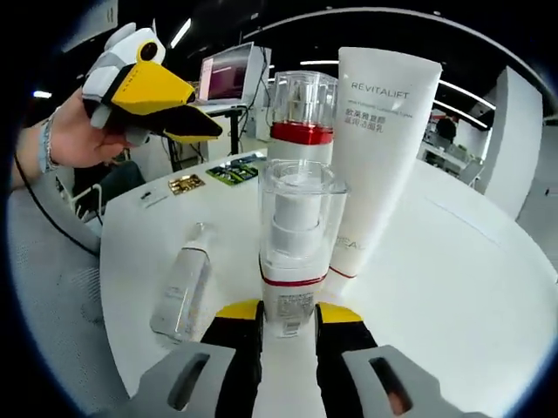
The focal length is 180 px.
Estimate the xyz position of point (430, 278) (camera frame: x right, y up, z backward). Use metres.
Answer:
(0.170, -0.073, -0.168)

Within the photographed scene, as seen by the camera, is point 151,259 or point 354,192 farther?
point 151,259

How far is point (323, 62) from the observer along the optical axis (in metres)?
3.532

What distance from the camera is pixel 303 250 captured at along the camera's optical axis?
2.63 inches

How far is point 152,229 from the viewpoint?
0.199 m

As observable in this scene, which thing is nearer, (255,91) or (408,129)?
(408,129)

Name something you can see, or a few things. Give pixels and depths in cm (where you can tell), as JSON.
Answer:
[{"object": "white tube", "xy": [379, 148], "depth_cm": 8.3}, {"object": "taller pump bottle", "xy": [301, 122], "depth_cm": 10.6}, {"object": "small pump bottle", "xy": [298, 252], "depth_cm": 6.7}, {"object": "clear bottle", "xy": [183, 283]}]

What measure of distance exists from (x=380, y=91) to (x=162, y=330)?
19.5 centimetres

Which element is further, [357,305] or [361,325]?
[357,305]

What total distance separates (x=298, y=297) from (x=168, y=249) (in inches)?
6.81

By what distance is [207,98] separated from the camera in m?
0.607

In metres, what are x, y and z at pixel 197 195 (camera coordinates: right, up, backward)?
(-0.153, 0.037, -0.275)

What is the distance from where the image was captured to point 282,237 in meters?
0.065

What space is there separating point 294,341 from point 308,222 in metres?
0.105

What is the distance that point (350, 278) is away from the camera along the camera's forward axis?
136 mm

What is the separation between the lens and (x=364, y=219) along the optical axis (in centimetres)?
10.6

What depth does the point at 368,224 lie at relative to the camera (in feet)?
0.348

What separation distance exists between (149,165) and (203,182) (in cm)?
146.5
